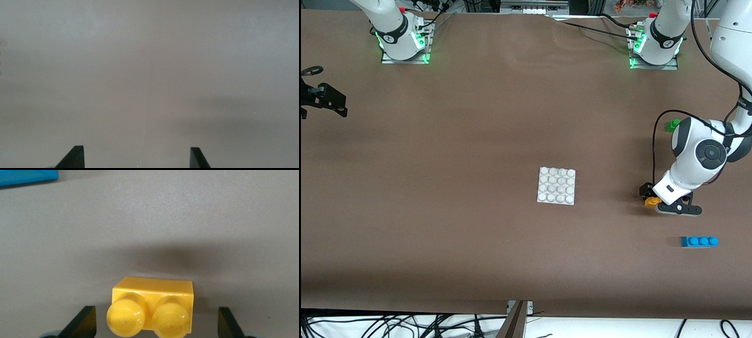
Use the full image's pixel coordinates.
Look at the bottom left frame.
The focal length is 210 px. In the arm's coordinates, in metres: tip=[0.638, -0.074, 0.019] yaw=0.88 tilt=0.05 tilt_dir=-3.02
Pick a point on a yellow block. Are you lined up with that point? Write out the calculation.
Yellow block: pixel (152, 307)
Spot straight below the gripper: (157, 311)
Offset right in the picture ~ -0.005 m
Offset up in the picture ~ 0.001 m
Picture right, in the arm's axes = (cos(yaw), sin(yaw)) = (cos(0.88), sin(0.88)) = (0.637, 0.771)
Picture up, in the arm's axes = (-sin(yaw), cos(yaw)) = (-0.771, 0.637)
Move = offset right * picture right + offset up * picture up = -0.005 * (0.637, 0.771) + 0.001 * (-0.771, 0.637) = (-0.004, -0.003) m
Goal = tip + move = (0.638, -0.074) + (-0.004, -0.003) = (0.634, -0.077) m
Distance to move = sqrt((-0.004)**2 + (-0.003)**2) = 0.005 m
Lined up (within 0.02 m)? 0.005 < 0.02, so yes
